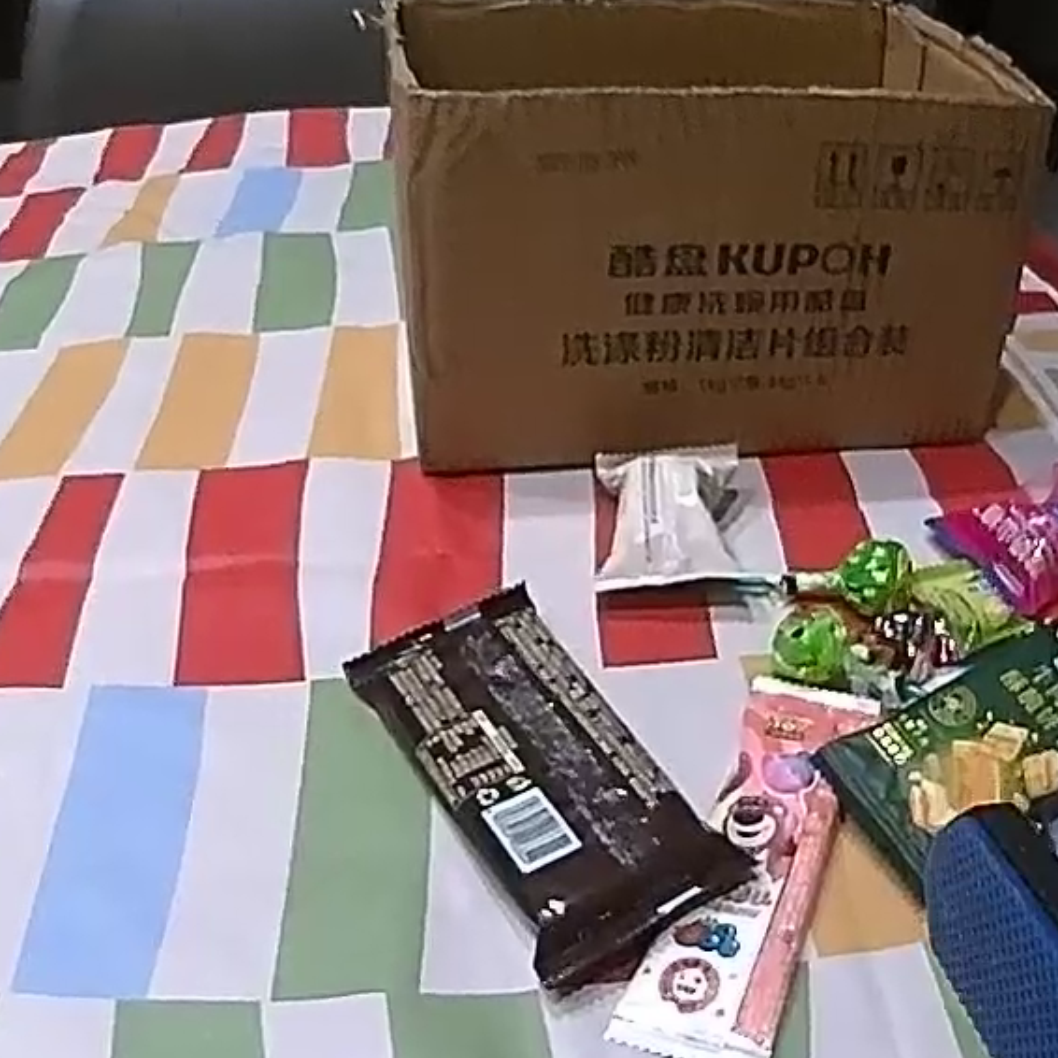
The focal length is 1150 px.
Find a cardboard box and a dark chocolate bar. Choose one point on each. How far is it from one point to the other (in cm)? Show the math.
Cardboard box: at (668, 214), depth ~ 36.9 cm
Dark chocolate bar: at (584, 830), depth ~ 28.1 cm
Difference in the image plane ~ 18.1 cm
Depth difference = 36.9 - 28.1 = 8.8 cm
Distance = sqrt(difference in the image plane**2 + depth difference**2) = sqrt(18.1**2 + 8.8**2) = 20.1 cm
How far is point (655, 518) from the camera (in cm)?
37.5
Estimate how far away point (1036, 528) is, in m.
0.360
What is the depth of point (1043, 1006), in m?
0.080
